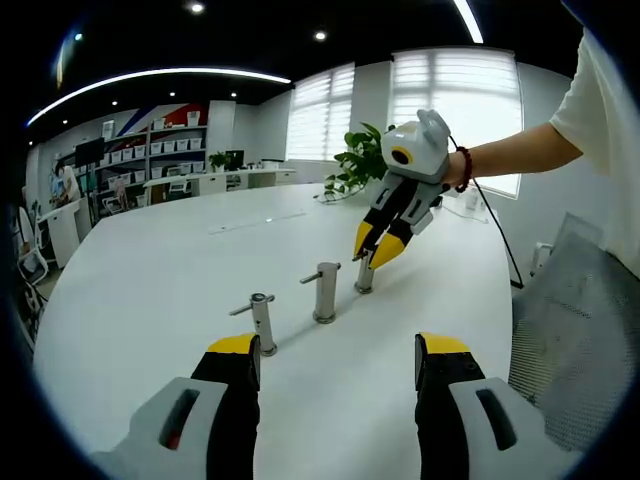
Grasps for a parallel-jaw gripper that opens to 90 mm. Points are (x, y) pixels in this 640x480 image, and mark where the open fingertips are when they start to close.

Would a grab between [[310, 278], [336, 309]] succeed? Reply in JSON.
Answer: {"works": true}

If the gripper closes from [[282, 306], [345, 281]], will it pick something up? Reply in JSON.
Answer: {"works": true}

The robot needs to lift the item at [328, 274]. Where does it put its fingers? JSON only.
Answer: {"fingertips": [[311, 285], [335, 301]]}

